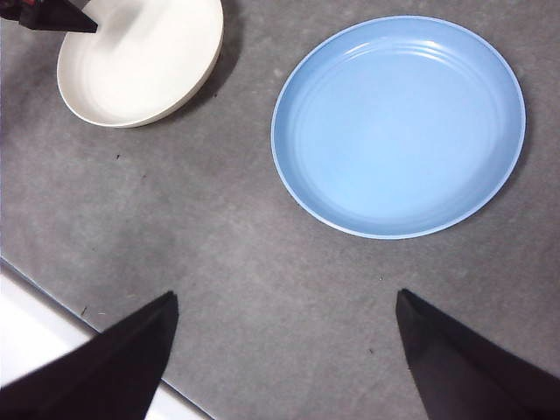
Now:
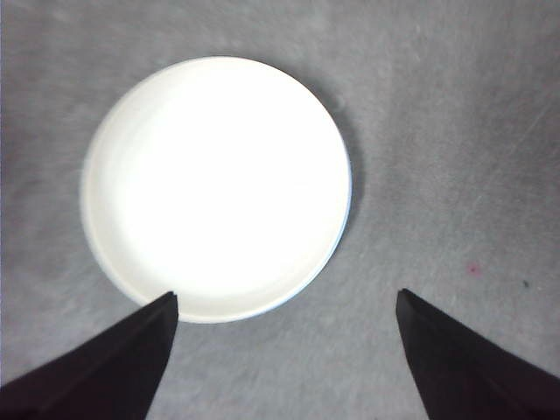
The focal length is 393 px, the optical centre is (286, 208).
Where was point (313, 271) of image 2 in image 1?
[460, 217]
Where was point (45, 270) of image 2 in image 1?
[205, 166]
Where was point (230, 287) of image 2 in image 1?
[367, 216]
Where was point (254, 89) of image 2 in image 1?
[436, 44]
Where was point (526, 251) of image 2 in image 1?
out of view
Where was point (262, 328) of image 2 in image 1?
[387, 263]
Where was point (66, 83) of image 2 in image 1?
[261, 17]
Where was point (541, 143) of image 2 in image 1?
out of view
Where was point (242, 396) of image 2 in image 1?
[354, 320]
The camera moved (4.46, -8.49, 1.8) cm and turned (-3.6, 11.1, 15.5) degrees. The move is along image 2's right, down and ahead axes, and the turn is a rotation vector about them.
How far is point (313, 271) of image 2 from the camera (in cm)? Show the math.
Match in image 1: (460, 217)
Lens distortion: small
Without the rotation = (460, 217) rotated by (3.6, -11.1, -15.5) degrees = (370, 158)
Parallax in y = 158 − 271 = -113 px
Pixels from centre = 158 − 208 = -50 px
Depth = (focal length × move down − pixels from centre × move ahead) / parallax = (393 × (-8.49) − (-50) × 1.8) / (-113) = (-3336.57 − (-90)) / (-113) = -3246.57 / (-113) = 28.7 cm
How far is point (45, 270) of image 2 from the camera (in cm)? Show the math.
Match in image 1: (205, 166)
Lens distortion: small
Without the rotation = (205, 166) rotated by (3.6, -11.1, -15.5) degrees = (109, 173)
Parallax in y = 173 − 270 = -97 px
Pixels from centre = 173 − 208 = -35 px
Depth = (focal length × move down − pixels from centre × move ahead) / parallax = (393 × (-8.49) − (-35) × 1.8) / (-97) = (-3336.57 − (-63)) / (-97) = -3273.57 / (-97) = 33.7 cm
